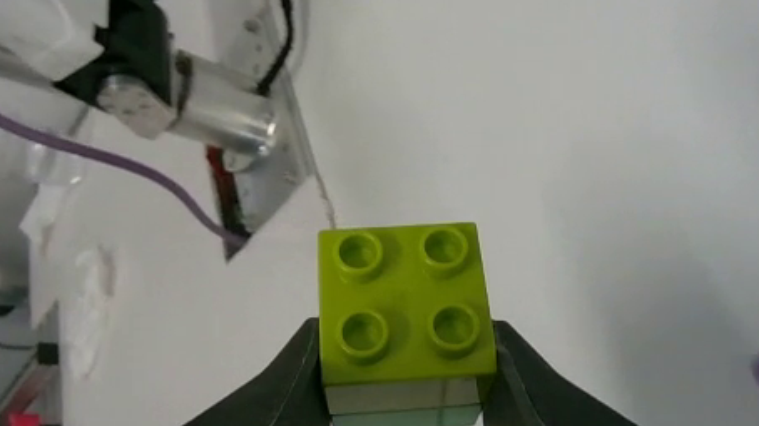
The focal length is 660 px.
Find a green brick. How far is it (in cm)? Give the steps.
Location: (407, 338)
Edges: (399, 227), (411, 410)
Size in the image = sqrt((411 - 399)^2 + (410 - 227)^2) = 183 px
Real size ≈ 3.5 cm
Distance from the camera = focal length * real size / size in the image = 660 * 3.5 / 183 = 12.6 cm
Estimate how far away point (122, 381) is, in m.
0.675
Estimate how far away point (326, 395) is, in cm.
12.0
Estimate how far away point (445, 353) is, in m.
0.115
